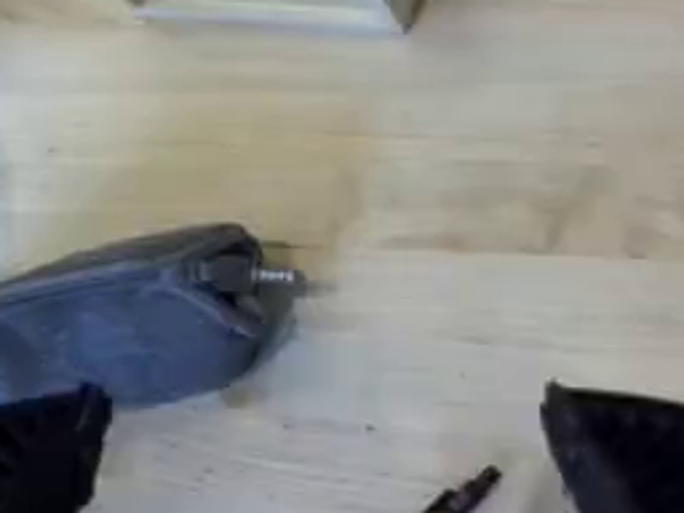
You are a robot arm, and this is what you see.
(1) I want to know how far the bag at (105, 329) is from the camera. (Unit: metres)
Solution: 0.487 m
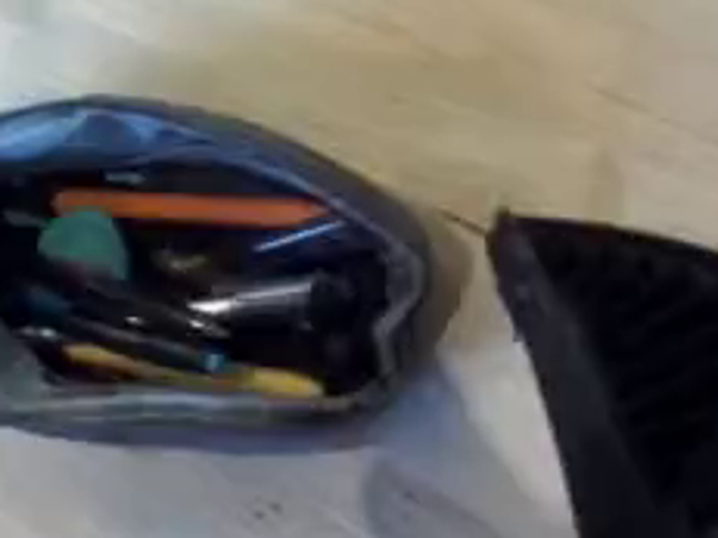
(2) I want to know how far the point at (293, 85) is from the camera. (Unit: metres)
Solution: 0.460 m
